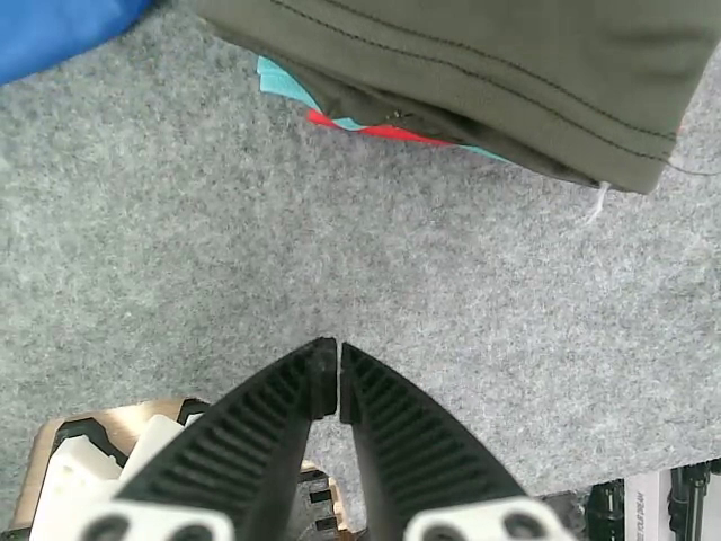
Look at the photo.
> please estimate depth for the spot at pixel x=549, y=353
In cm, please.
24.9 cm
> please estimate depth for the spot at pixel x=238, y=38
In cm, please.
15.1 cm
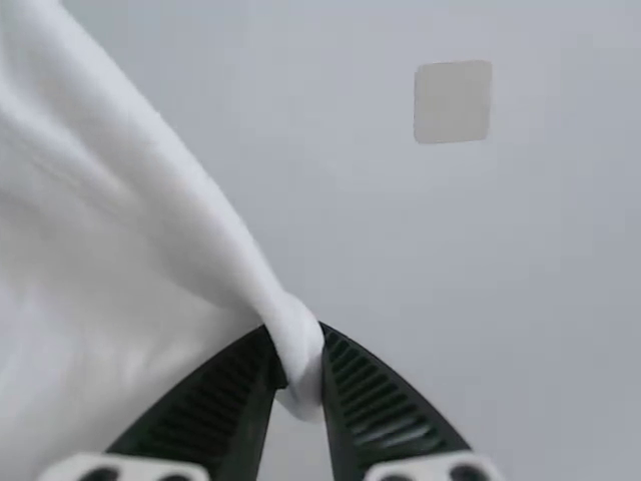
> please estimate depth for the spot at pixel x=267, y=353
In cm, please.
11.1 cm
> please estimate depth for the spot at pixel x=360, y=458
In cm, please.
8.1 cm
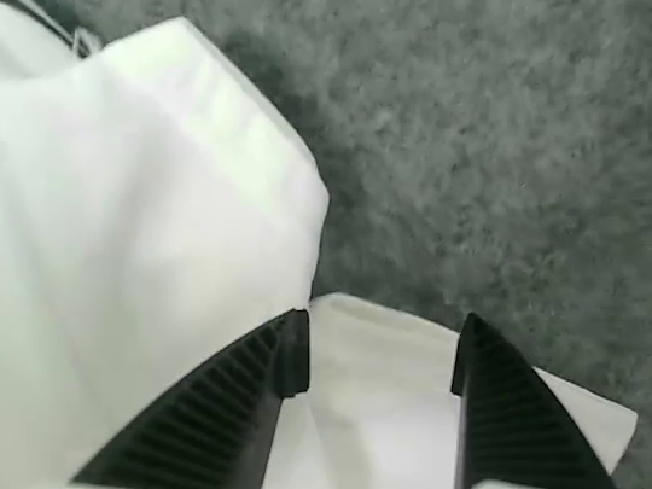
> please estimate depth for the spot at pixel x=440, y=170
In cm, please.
14.6 cm
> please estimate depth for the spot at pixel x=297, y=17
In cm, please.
13.5 cm
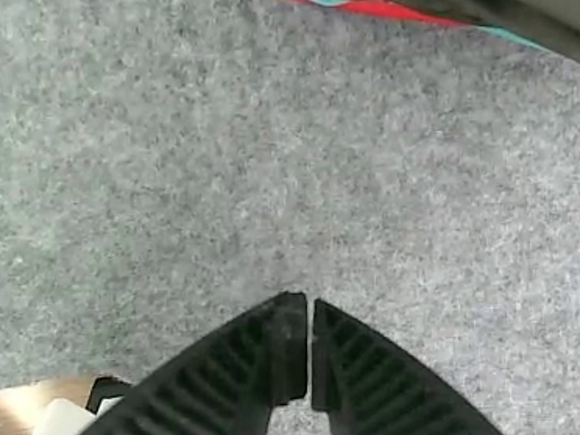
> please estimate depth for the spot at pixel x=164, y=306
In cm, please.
23.3 cm
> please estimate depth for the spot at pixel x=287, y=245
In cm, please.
22.9 cm
